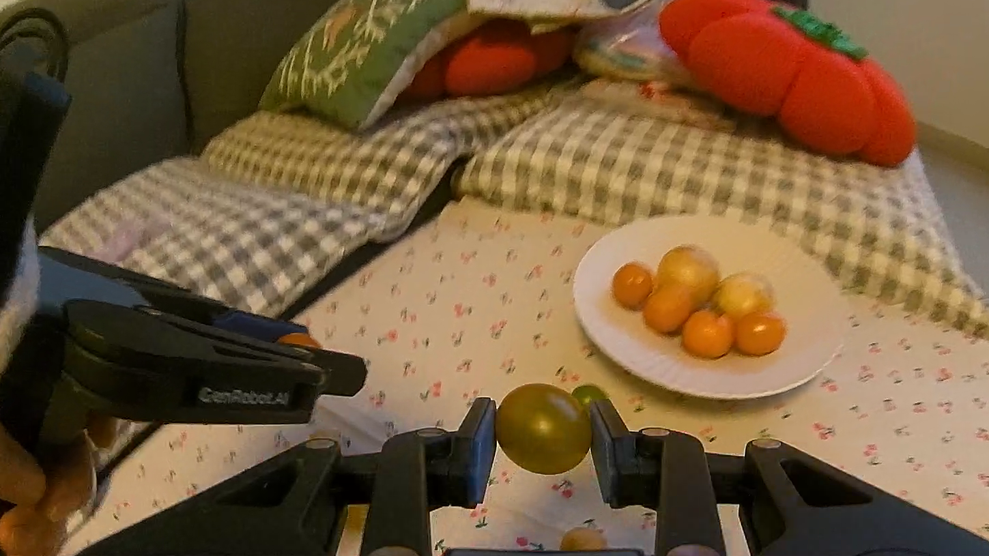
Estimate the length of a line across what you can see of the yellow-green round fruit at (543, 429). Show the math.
Real span: about 2.7 cm
Edges: (543, 383), (543, 475)
Span in the image = 475 - 383 = 92 px
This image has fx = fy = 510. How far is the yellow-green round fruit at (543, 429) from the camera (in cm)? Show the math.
Distance from the camera = focal length * real span / span in the image = 510 * 2.7 / 92 = 15.0 cm
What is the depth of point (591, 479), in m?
0.300
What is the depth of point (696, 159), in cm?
50.0
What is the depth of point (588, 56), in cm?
70.3
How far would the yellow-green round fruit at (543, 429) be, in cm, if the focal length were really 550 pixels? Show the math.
Distance from the camera = focal length * real span / span in the image = 550 * 2.7 / 92 = 16.1 cm
